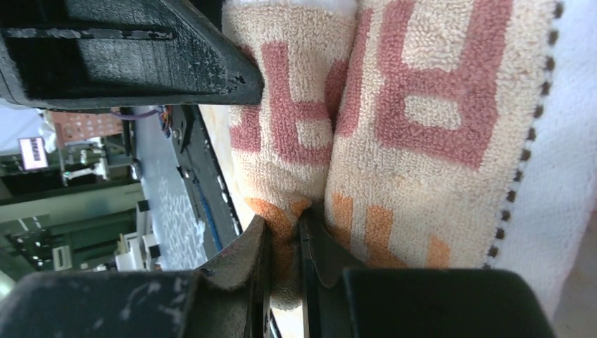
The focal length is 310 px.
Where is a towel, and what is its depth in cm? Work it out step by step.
Location: (391, 132)
Opposite edges: (233, 157), (557, 157)
Span in the image = 557 − 233 = 324 px
Actual span ≈ 9.9 cm
Depth = focal length × actual span ÷ span in the image = 310 × 9.9 ÷ 324 = 9.5 cm
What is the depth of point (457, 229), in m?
0.081
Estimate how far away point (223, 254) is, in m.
0.088
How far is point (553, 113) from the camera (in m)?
0.063
